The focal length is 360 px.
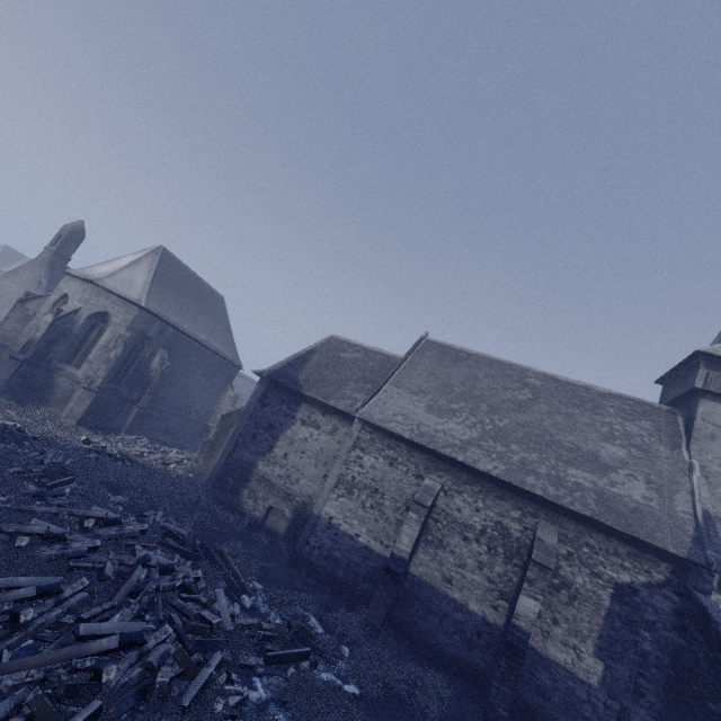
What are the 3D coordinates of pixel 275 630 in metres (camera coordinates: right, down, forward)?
(-2.24, 7.12, 9.51)

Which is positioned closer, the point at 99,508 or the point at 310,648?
the point at 310,648

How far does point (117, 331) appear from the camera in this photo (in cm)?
2108

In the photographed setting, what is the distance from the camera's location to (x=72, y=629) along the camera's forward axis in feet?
21.3

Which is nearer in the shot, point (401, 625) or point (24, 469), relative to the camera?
point (24, 469)

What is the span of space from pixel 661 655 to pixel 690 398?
1038 cm

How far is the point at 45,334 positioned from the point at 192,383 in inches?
362

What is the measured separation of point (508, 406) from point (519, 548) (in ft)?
20.5

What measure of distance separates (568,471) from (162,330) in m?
23.7

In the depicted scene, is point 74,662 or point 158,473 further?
point 158,473

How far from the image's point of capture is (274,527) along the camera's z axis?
688 inches

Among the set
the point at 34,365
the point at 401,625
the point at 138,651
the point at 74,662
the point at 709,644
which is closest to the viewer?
the point at 74,662

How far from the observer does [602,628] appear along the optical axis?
11641 millimetres

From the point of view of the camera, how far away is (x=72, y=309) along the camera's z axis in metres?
19.9

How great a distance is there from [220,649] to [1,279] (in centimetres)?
3797

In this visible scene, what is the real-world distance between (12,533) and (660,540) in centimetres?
1793

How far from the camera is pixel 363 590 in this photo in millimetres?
14203

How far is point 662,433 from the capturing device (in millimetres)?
15438

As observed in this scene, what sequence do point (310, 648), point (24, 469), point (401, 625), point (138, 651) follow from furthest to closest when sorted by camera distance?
point (401, 625) > point (24, 469) > point (310, 648) > point (138, 651)

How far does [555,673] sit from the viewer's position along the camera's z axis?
1156cm

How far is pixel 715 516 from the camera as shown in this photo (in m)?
13.6

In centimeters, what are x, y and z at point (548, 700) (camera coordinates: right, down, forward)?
(592, 1072, 1138)

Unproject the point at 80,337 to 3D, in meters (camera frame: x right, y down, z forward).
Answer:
(-15.98, -1.32, 20.58)
